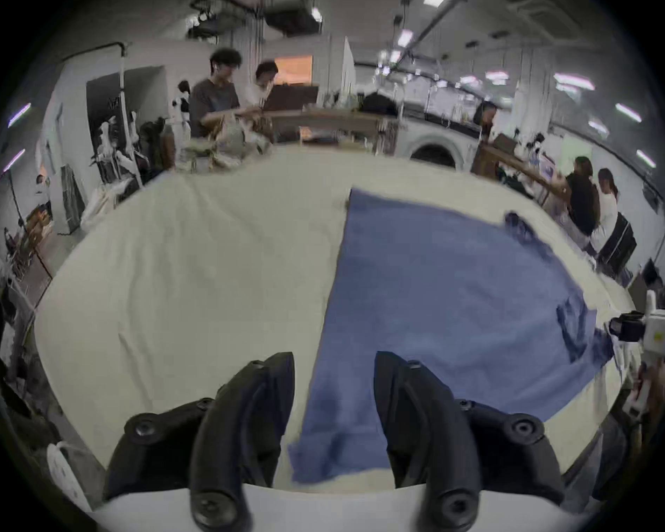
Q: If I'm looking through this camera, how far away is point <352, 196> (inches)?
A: 14.8 in.
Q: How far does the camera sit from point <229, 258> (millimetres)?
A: 258 mm.
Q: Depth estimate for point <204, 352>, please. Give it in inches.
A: 6.5 in.
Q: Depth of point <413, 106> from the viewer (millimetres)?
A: 899 mm.
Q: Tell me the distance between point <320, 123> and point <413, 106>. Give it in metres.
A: 0.612 m.
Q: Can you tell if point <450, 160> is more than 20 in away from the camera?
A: Yep.
